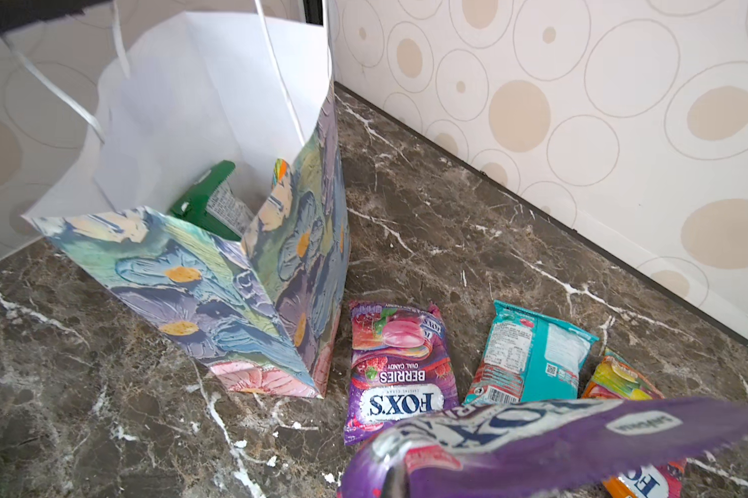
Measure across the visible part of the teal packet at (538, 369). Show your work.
Physical size ≈ 11.5 cm
Opposite edges: (483, 353), (580, 382)
Apparent size = √((580 - 483)² + (382 - 353)²) = 101 px
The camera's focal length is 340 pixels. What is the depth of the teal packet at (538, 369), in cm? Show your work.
Distance = focal length × physical size / apparent size = 340 × 11.5 / 101 = 38.7 cm
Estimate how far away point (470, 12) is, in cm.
49.5
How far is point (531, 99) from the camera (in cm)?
51.6
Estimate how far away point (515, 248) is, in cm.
53.4
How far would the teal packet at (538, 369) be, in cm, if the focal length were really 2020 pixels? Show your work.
Distance = focal length × physical size / apparent size = 2020 × 11.5 / 101 = 230.0 cm
